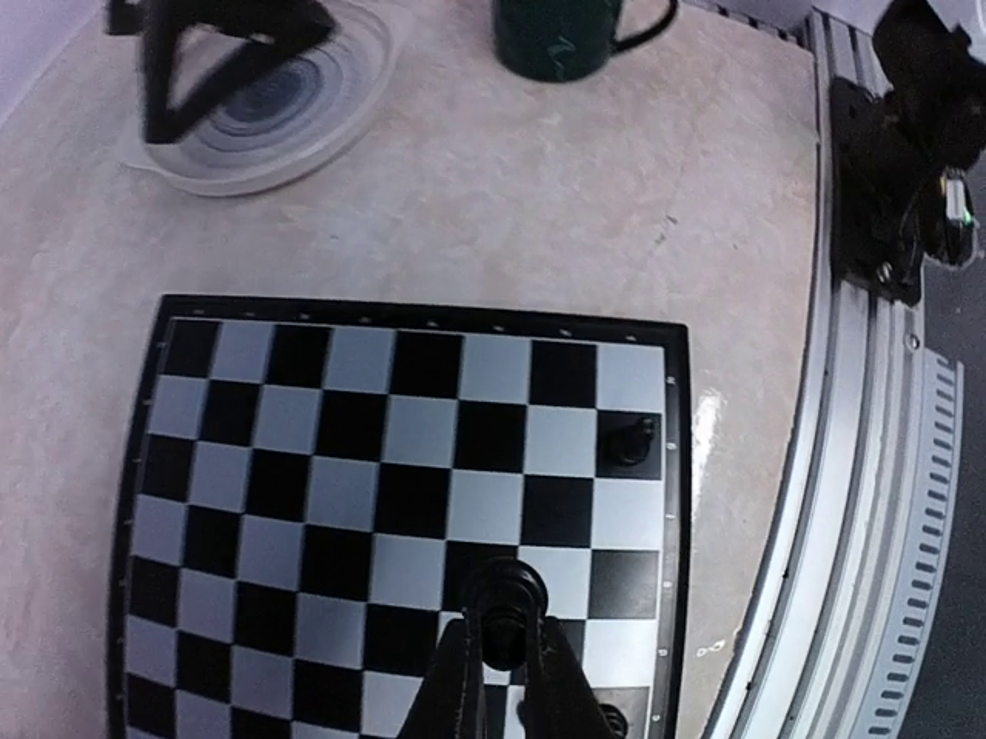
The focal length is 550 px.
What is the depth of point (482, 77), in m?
0.329
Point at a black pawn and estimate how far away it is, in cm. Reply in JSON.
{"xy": [627, 445], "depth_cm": 23.3}
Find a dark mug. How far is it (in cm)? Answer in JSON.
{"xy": [546, 39], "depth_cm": 29.3}
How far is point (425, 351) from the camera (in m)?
0.253
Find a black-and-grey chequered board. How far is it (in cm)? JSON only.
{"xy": [333, 458], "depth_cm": 23.7}
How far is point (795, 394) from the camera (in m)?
0.265
